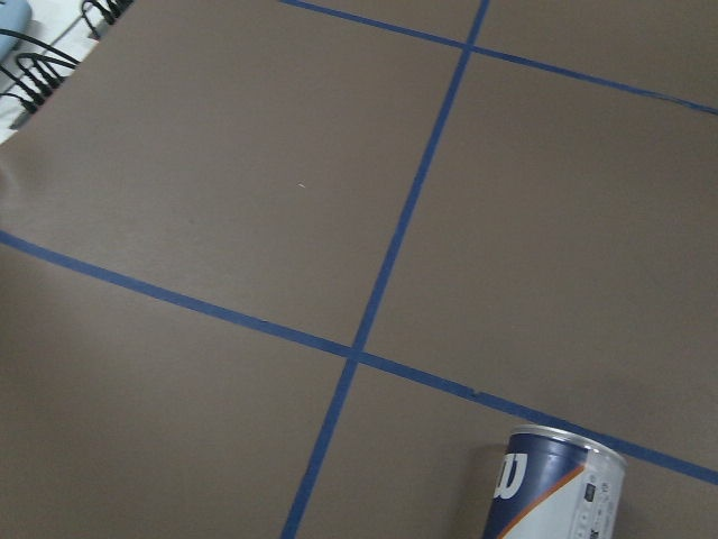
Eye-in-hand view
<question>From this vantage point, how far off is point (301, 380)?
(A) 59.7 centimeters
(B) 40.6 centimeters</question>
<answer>(B) 40.6 centimeters</answer>
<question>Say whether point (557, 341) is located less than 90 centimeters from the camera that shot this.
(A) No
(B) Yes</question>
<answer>(B) Yes</answer>
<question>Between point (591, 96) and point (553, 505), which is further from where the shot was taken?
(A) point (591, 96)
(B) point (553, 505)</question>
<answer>(A) point (591, 96)</answer>
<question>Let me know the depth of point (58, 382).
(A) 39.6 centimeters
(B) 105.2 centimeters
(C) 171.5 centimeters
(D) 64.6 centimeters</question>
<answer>(A) 39.6 centimeters</answer>
